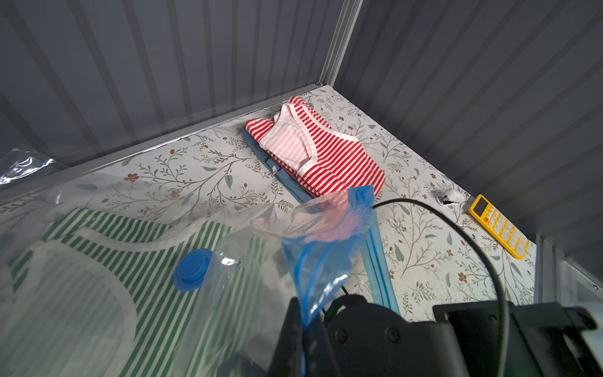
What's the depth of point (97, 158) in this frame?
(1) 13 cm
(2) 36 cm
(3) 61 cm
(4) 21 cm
(2)
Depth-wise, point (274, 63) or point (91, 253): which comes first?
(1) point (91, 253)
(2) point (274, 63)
(1)
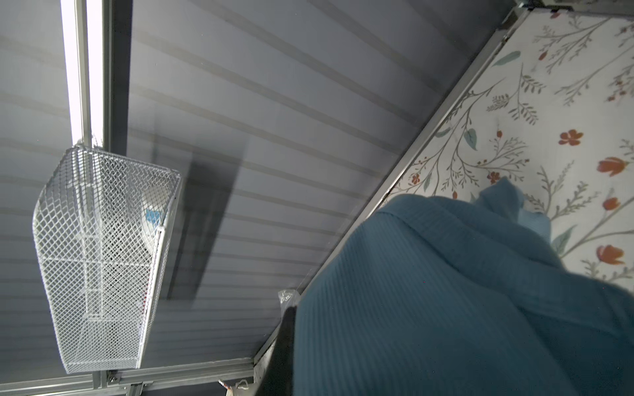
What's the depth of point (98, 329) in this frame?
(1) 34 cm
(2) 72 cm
(1)
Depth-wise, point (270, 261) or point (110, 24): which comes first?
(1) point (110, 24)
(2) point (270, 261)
(1)
